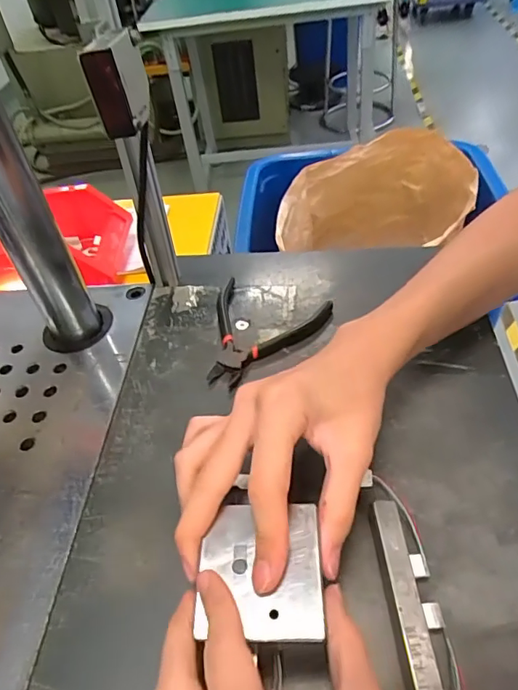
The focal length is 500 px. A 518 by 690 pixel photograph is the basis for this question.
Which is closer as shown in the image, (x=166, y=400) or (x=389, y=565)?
(x=389, y=565)

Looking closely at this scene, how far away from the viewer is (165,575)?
0.29 meters

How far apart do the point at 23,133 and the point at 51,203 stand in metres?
2.13

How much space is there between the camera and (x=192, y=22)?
160.9 centimetres

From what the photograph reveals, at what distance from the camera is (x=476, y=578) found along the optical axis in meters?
0.28

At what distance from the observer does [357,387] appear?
0.29m

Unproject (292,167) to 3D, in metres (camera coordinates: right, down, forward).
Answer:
(0.072, -0.383, 1.072)

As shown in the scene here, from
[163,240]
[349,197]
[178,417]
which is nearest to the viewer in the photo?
[178,417]

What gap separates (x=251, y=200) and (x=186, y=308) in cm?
66.8

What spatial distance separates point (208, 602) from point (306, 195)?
80.3 cm

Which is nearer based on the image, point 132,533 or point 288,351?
point 132,533

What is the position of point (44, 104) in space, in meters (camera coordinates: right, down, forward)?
(-0.979, -1.097, 2.253)

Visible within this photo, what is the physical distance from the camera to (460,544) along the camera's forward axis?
29.5 centimetres

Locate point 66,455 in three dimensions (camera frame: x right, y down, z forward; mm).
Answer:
(-139, 80, 358)

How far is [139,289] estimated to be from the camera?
0.48 m

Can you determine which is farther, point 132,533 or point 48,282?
point 48,282

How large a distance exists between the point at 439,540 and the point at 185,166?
8.182ft

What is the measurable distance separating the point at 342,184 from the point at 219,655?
2.921 ft

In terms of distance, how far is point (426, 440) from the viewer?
1.126 feet

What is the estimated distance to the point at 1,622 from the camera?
285 mm

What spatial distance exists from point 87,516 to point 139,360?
0.440 ft

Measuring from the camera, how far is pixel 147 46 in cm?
198.6

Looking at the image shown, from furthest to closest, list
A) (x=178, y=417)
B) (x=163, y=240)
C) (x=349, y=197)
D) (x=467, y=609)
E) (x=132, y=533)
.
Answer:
(x=349, y=197) > (x=163, y=240) > (x=178, y=417) > (x=132, y=533) > (x=467, y=609)
